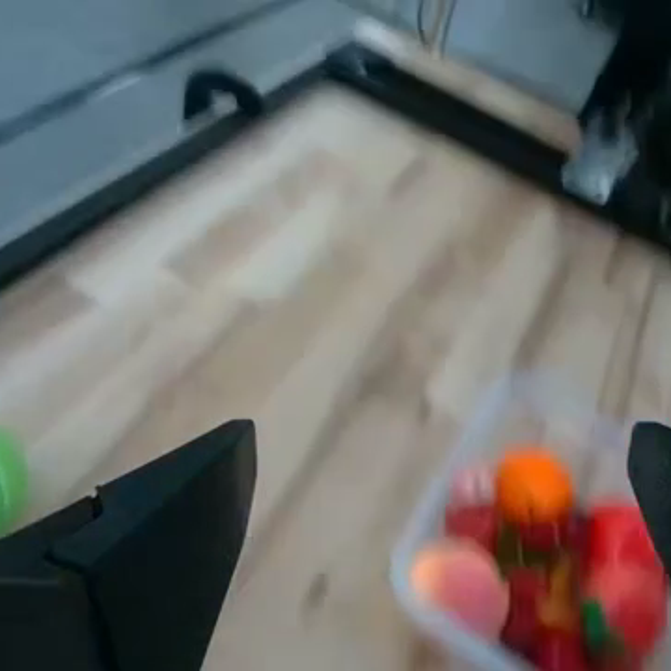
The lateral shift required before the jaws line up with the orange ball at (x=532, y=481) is 2.9 inches right.
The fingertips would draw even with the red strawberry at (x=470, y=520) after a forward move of 7.7 inches.
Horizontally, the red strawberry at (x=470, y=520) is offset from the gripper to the right.
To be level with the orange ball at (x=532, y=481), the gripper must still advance 8.5 inches.
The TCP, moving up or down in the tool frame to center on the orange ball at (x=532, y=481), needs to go 5.8 inches down.
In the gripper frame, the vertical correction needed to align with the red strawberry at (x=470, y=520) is 6.3 inches down.
